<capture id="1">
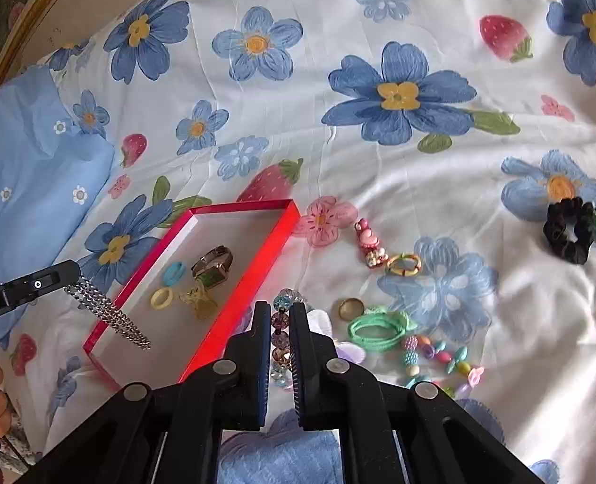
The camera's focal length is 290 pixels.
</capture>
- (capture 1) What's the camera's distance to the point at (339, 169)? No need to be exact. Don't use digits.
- Thirty-nine centimetres
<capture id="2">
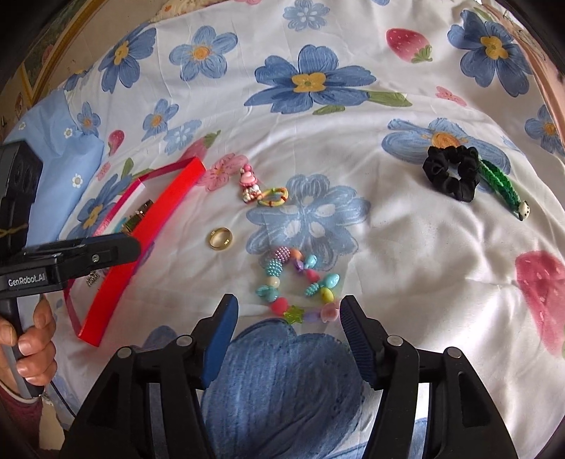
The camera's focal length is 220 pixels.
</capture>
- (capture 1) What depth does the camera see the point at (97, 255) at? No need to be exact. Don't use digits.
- Fifty centimetres
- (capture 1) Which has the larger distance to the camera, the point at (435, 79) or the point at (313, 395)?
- The point at (435, 79)
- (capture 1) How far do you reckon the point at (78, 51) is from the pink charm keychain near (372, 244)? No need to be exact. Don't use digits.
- One hundred six centimetres
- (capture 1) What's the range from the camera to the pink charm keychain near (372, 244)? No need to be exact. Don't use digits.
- Twenty-nine centimetres
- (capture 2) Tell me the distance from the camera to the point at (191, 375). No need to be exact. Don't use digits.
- Six centimetres
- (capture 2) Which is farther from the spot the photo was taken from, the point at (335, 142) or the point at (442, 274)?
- The point at (335, 142)
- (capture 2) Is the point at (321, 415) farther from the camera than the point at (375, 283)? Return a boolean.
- False
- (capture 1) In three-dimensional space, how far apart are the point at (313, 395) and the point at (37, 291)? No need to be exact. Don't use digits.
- Twenty-one centimetres
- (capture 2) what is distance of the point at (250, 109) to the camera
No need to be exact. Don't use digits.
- Thirty-eight centimetres
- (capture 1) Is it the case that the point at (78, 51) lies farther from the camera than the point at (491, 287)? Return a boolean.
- True
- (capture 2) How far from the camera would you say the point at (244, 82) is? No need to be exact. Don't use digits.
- Forty-two centimetres
